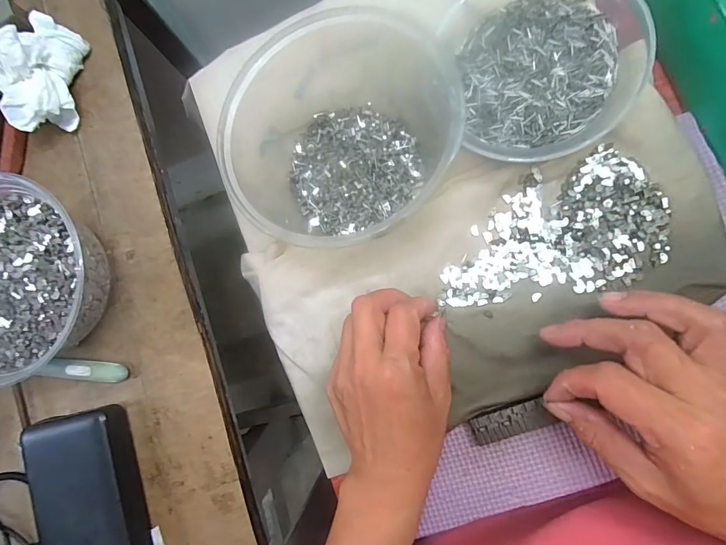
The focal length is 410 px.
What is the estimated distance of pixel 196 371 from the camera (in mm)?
284

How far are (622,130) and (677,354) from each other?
148 mm

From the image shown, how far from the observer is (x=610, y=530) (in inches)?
10.12

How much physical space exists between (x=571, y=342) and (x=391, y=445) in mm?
118

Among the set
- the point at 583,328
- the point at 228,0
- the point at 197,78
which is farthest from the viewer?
the point at 228,0

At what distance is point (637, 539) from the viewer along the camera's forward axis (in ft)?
0.82

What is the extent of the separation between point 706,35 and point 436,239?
19.0cm

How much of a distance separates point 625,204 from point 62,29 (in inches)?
16.40

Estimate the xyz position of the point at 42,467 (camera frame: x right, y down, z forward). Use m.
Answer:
(-0.229, 0.139, 0.269)

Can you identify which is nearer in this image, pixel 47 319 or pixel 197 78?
pixel 47 319

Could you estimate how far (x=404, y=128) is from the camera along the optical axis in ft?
1.01

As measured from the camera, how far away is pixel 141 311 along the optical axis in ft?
0.96

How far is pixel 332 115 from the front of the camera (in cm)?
31.2

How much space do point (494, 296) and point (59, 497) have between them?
13.16 inches

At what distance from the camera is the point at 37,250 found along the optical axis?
0.25 m

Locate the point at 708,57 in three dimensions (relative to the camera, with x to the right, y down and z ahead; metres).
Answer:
(0.203, -0.127, 0.267)

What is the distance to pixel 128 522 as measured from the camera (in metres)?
0.26

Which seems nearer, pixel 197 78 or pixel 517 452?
pixel 517 452

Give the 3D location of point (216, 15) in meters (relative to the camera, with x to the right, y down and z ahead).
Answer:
(-0.182, -0.315, 0.500)

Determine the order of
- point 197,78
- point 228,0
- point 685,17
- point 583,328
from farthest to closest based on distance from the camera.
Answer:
point 228,0 > point 197,78 > point 685,17 > point 583,328

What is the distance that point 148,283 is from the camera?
296 millimetres

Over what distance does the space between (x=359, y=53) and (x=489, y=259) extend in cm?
19.1

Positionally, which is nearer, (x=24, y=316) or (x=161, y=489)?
(x=24, y=316)
